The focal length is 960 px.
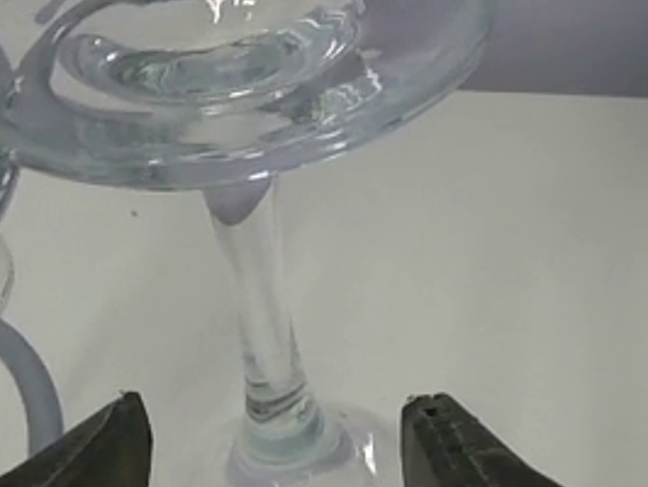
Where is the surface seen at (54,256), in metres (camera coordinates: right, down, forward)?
(-0.126, 0.007, 0.442)

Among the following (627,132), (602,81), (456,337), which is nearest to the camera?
(456,337)

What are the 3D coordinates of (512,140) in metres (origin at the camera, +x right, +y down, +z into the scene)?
(0.088, -0.048, 0.452)

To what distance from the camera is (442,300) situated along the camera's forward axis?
0.39m

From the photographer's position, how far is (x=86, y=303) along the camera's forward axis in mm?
418

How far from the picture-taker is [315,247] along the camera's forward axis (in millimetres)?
421

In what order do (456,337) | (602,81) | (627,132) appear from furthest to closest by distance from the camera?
(602,81) → (627,132) → (456,337)

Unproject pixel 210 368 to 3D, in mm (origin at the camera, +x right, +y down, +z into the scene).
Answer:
(-46, 51, 381)

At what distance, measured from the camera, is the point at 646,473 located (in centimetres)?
32.0

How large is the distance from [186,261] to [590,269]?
17.4 centimetres

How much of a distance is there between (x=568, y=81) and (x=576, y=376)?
0.20m

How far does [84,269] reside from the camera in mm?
434

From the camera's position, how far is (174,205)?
0.46 metres

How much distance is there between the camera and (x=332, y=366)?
0.37m

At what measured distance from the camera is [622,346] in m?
0.36

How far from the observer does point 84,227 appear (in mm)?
455

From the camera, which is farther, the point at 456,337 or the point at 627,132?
the point at 627,132

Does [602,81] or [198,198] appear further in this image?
[602,81]

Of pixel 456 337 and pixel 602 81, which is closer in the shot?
pixel 456 337

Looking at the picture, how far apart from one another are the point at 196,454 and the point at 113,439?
238 mm

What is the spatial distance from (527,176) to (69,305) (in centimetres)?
21.2

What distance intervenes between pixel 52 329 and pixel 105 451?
0.30 metres

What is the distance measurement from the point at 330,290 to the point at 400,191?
65mm
